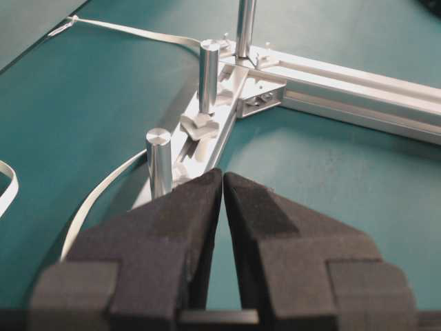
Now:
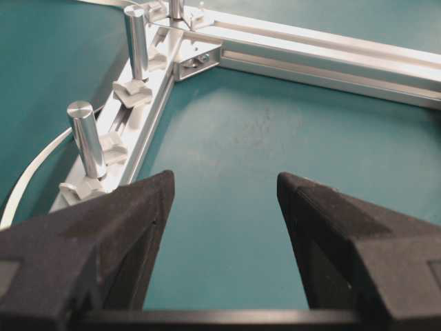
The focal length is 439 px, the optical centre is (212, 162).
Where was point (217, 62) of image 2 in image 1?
[279, 101]
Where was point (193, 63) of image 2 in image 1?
[255, 101]
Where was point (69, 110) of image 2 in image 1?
[148, 136]
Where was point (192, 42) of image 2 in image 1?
[257, 80]
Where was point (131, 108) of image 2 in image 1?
[198, 141]
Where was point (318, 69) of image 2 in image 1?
[382, 113]
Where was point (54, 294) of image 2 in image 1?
on the gripper
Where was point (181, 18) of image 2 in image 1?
[247, 57]
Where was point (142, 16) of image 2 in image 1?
[218, 51]
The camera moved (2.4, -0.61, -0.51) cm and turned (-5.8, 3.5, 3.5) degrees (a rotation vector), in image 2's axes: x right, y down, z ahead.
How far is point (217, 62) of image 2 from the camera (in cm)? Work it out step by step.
Same point in image 1: (279, 101)
Lens distortion: small
With the camera's turn undone = (279, 101) rotated by (5.8, -3.5, -3.5) degrees = (248, 52)
Parallax in x = 248 - 217 = 31 px
Pixels from centre = 248 - 212 = 36 px
Depth = (focal length * move right - pixels from centre * move ahead) / parallax = (439 * 2.4 - 36 * (-0.51)) / 31 = (1053.6 - (-18.36)) / 31 = 1071.96 / 31 = 34.6 cm
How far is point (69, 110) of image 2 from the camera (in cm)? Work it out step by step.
Same point in image 1: (148, 136)
Lens distortion: small
With the camera's turn undone = (148, 136) rotated by (5.8, -3.5, -3.5) degrees = (117, 95)
Parallax in x = 117 - 69 = 48 px
Pixels from centre = 117 - 212 = -95 px
Depth = (focal length * move right - pixels from centre * move ahead) / parallax = (439 * 2.4 - (-95) * (-0.51)) / 48 = (1053.6 - 48.45) / 48 = 1005.15 / 48 = 20.9 cm
